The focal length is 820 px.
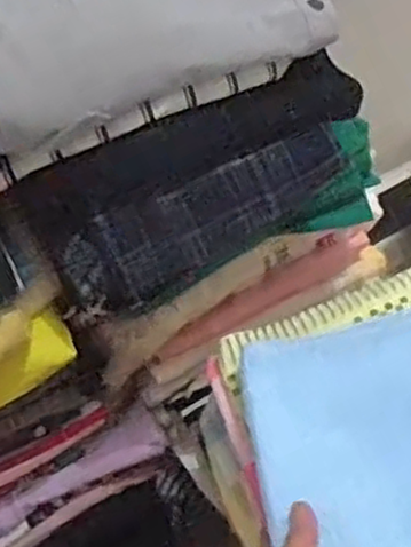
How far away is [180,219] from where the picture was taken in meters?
0.596

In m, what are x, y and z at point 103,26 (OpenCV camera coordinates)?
(-0.066, -0.160, 0.537)

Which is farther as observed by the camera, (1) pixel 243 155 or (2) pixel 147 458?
(2) pixel 147 458

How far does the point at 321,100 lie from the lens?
600mm

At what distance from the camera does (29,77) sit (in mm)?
514

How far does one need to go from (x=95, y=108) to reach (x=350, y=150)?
0.213m

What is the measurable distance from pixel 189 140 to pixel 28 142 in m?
0.114

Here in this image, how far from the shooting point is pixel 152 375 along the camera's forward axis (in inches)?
28.38

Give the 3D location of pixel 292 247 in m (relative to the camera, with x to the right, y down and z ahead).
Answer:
(0.080, -0.024, 0.742)

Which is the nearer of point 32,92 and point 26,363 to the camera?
point 32,92

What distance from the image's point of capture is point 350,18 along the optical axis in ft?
2.600

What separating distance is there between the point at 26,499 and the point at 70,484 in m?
0.038

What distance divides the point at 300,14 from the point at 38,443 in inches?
15.98

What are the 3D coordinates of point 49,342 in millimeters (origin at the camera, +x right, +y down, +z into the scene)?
(-113, 50, 616)

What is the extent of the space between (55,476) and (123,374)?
0.111 m

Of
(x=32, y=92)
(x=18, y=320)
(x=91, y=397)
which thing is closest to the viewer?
(x=32, y=92)

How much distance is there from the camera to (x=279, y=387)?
0.557 metres

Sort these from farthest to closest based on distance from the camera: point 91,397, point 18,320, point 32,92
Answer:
point 91,397 > point 18,320 > point 32,92

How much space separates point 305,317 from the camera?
2.052 ft

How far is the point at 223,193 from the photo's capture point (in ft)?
1.967

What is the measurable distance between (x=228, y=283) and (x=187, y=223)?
4.87 inches

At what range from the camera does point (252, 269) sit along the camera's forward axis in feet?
2.351

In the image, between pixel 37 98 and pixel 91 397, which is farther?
pixel 91 397
